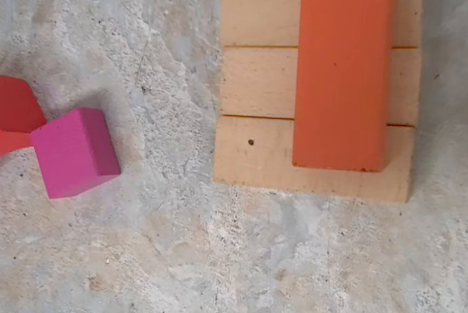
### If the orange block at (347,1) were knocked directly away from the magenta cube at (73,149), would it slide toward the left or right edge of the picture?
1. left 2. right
2. right

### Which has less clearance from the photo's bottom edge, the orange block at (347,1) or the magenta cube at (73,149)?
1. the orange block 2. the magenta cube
2. the magenta cube

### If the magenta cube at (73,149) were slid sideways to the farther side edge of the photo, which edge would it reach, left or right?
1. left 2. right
2. right

